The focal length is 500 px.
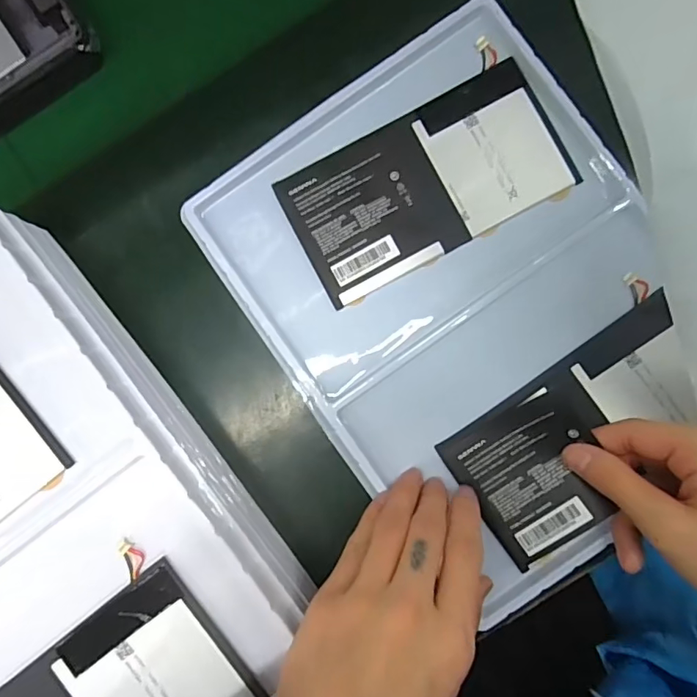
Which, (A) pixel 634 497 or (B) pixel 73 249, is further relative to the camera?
(B) pixel 73 249

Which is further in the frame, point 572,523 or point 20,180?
point 20,180

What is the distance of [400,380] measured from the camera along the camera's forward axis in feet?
1.035

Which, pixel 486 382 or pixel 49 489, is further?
pixel 486 382

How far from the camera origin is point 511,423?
0.995ft

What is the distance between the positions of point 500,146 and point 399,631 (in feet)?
0.918

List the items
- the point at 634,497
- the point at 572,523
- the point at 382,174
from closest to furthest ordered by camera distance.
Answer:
the point at 634,497, the point at 572,523, the point at 382,174

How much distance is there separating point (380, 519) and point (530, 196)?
0.708 ft

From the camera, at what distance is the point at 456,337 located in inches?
12.43

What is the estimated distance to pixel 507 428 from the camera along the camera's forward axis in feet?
0.990

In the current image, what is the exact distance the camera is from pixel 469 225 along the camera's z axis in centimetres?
31.5

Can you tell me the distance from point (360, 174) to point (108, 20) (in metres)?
0.208

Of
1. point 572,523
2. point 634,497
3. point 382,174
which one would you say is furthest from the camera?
point 382,174

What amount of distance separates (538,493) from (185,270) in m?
0.259

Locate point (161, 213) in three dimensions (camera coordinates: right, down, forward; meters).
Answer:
(-0.122, -0.088, 0.322)

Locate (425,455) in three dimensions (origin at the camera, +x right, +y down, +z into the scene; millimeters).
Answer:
(48, 68, 312)

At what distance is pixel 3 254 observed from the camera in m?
0.267

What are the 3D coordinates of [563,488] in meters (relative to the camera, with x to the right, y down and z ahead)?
(0.126, 0.082, 0.291)

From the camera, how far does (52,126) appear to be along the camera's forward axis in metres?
0.339

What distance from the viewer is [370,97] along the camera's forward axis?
1.026ft

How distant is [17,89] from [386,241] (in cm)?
26.1

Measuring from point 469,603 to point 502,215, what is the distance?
223mm

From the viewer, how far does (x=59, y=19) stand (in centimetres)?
32.0
